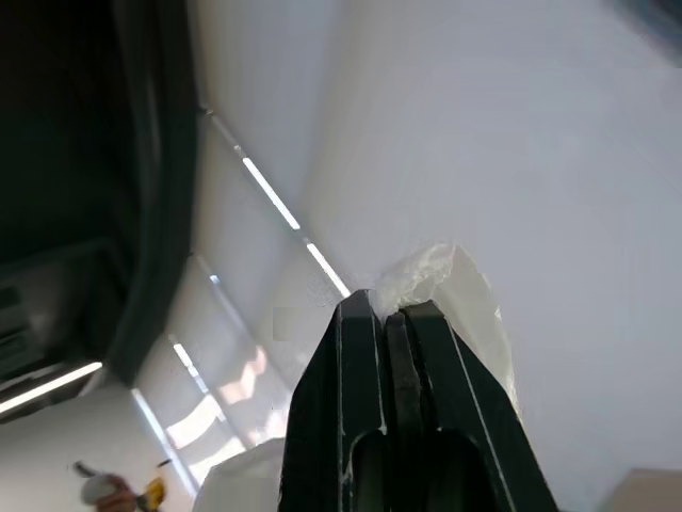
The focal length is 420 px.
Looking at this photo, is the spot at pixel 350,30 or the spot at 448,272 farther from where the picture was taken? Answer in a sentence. The more distant is the spot at pixel 350,30.
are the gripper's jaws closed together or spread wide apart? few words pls closed together
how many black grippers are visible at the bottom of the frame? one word One
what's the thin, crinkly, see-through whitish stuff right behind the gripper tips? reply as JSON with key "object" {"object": "clear plastic film or bag"}
